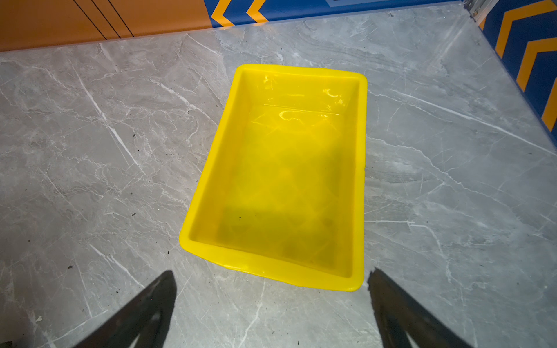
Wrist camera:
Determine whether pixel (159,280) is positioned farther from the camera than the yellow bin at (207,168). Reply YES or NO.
NO

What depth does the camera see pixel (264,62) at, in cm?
About 38.5 cm

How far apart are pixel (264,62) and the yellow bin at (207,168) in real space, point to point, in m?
About 0.261 m

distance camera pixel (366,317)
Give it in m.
About 0.219 m

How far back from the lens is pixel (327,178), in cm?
About 27.9 cm

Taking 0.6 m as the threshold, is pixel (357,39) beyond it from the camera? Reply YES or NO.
NO

